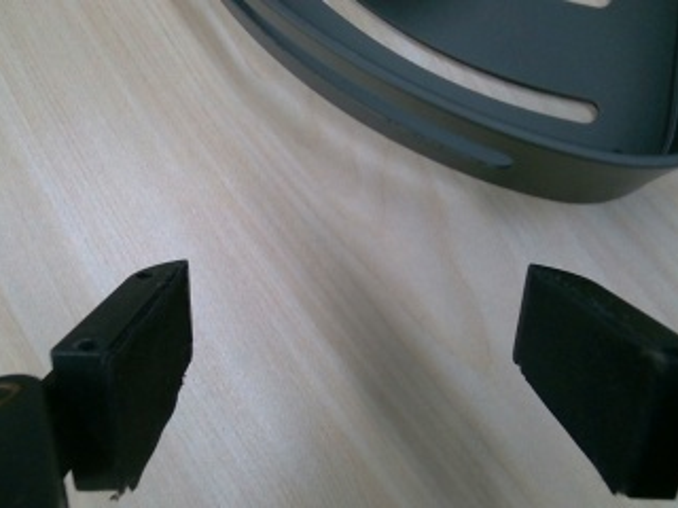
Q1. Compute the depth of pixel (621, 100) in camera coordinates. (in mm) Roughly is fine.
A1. 153 mm

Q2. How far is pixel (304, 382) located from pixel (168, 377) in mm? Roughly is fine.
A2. 77 mm

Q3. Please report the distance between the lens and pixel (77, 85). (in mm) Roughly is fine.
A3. 167 mm

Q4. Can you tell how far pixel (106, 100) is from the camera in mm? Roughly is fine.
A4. 166 mm

